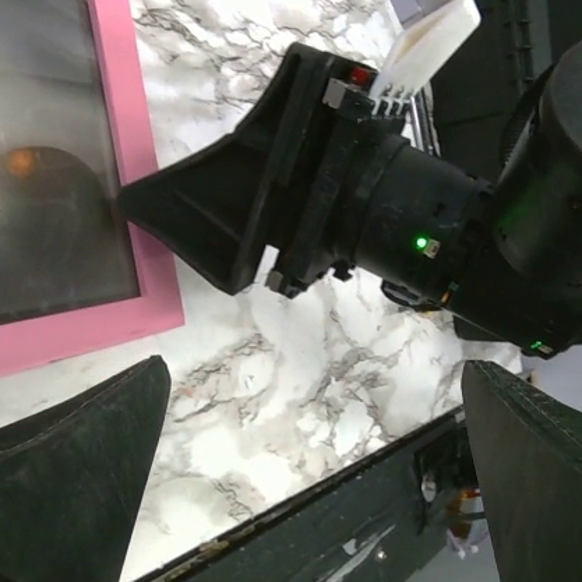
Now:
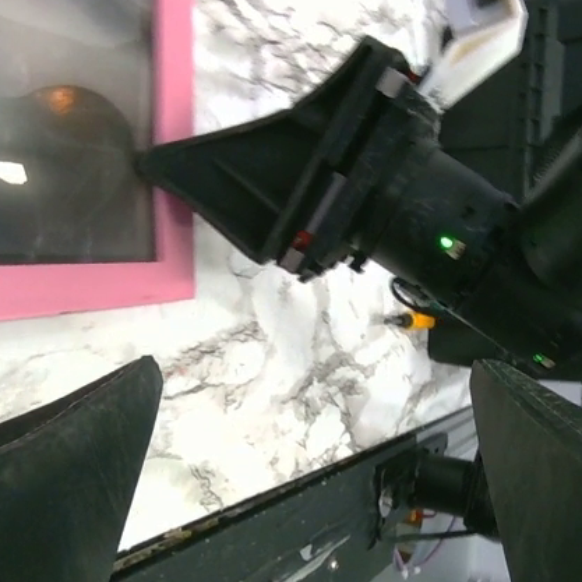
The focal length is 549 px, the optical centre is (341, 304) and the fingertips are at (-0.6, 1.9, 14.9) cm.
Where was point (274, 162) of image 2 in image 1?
[232, 187]
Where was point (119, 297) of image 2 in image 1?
[108, 337]
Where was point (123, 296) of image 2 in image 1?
[112, 335]
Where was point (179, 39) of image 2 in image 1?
[128, 80]
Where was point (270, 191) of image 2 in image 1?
[230, 220]
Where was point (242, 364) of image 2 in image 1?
[251, 377]
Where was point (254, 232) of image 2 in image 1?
[222, 262]
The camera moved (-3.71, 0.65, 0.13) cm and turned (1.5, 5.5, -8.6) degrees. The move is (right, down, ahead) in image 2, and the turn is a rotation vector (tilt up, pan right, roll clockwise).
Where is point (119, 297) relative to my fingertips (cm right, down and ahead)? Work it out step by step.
Same point in image 1: (108, 337)
Lens distortion: small
Without the rotation = (108, 337) rotated by (-1.5, -5.5, 8.6) degrees = (39, 312)
Shift in x = 39 - 119 = -80 px
Pixels from centre = 39 - 341 = -302 px
Depth = (focal length * move right - pixels from centre * move ahead) / shift = (549 * (-3.71) - (-302) * 0.13) / (-80) = (-2036.79 - (-39.26)) / (-80) = -1997.53 / (-80) = 25.0 cm
Right of the camera = (x - centre x) * depth / focal length = (119 - 341) * 25.0 / 549 = -10.1 cm
Down from the camera = (y - centre y) * depth / focal length = (297 - 304) * 25.0 / 549 = -0.3 cm
Offset = (right, down, depth) - fingertips = (-10.1, -0.3, 25.0) - (-0.6, 1.9, 14.9) = (-9.5, -2.2, 10.1) cm
Is that point where the fingertips would close? no
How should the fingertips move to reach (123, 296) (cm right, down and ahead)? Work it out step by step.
Same point in image 1: (112, 335)
Lens distortion: small
Without the rotation = (112, 335) rotated by (-1.5, -5.5, 8.6) degrees = (44, 311)
Shift in x = 44 - 123 = -79 px
Pixels from centre = 44 - 341 = -297 px
Depth = (focal length * move right - pixels from centre * move ahead) / shift = (549 * (-3.71) - (-297) * 0.13) / (-79) = (-2036.79 - (-38.61)) / (-79) = -1998.18 / (-79) = 25.3 cm
Right of the camera = (x - centre x) * depth / focal length = (123 - 341) * 25.3 / 549 = -10.0 cm
Down from the camera = (y - centre y) * depth / focal length = (296 - 304) * 25.3 / 549 = -0.4 cm
Offset = (right, down, depth) - fingertips = (-10.0, -0.4, 25.3) - (-0.6, 1.9, 14.9) = (-9.4, -2.3, 10.4) cm
Is that point where the fingertips would close? no
